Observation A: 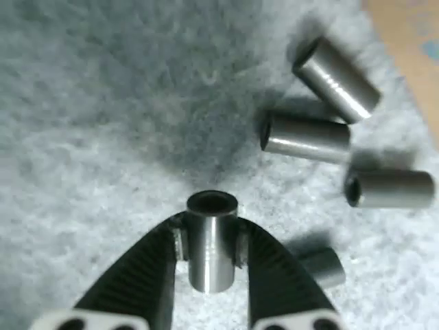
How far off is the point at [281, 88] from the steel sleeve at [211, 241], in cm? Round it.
Around 7 cm
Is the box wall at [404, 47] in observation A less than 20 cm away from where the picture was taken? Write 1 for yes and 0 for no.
1
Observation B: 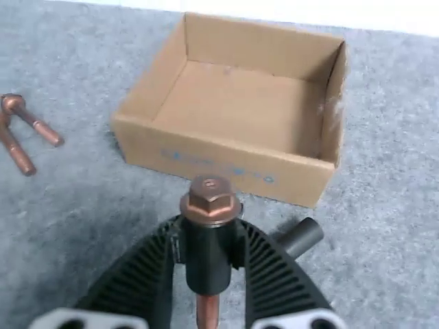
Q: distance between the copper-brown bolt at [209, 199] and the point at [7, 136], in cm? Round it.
Around 24 cm
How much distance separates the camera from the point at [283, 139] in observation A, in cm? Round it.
Around 13 cm
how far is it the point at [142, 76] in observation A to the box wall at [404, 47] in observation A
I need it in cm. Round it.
Around 11 cm
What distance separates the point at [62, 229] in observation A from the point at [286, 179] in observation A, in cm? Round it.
Around 11 cm
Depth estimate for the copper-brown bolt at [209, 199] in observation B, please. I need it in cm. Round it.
Around 11 cm
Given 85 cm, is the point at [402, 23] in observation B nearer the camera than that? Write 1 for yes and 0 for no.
1
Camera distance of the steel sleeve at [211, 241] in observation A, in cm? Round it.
Around 11 cm
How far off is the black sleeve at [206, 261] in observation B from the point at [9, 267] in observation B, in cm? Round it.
Around 17 cm
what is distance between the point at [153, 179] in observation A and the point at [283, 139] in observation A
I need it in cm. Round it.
Around 6 cm
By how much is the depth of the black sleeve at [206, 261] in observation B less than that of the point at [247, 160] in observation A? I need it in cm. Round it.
3 cm
